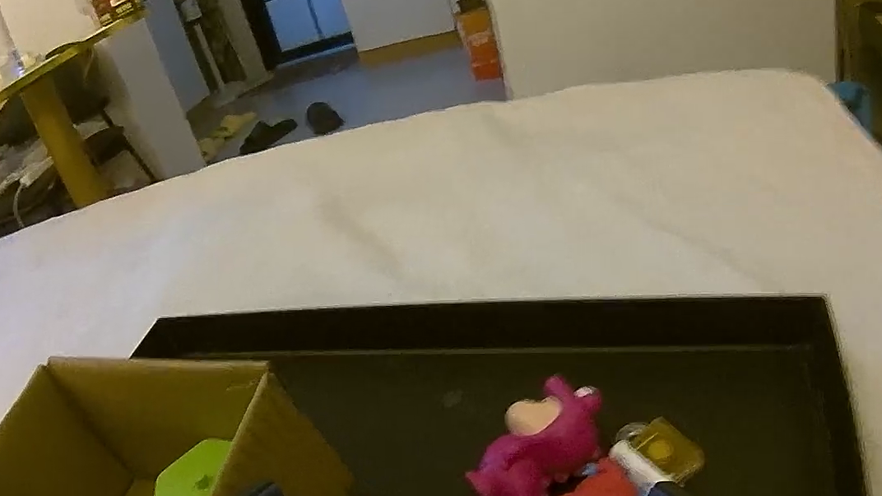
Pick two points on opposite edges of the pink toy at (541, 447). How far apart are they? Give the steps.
True size ≈ 3.8 cm
Endpoints: (506, 414), (572, 475)
Size in the image = √((572 - 506)² + (475 - 414)²) = 90 px
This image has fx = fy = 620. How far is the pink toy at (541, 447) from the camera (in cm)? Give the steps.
Depth = focal length × true size / size in the image = 620 × 3.8 / 90 = 26.2 cm
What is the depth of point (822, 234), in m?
0.342
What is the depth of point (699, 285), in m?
0.339
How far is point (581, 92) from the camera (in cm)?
60.0
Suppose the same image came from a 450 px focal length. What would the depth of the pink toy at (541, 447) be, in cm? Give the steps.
Depth = focal length × true size / size in the image = 450 × 3.8 / 90 = 19.0 cm
